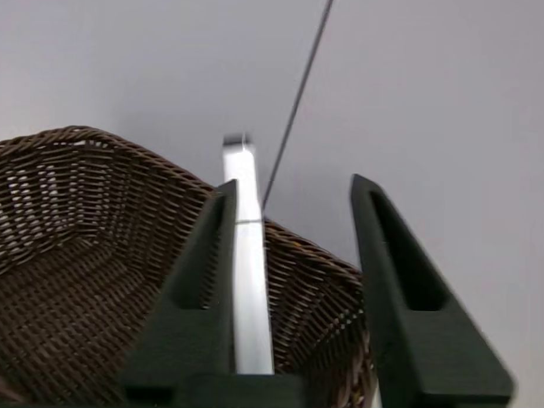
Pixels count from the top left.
> Which one is more in the foreground, pixel (53, 96) or pixel (53, 214)?
pixel (53, 214)
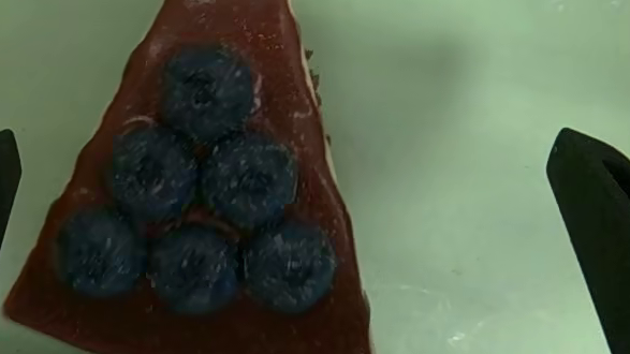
> Which one is more in the foreground, pixel (281, 72) or pixel (438, 278)?
pixel (281, 72)
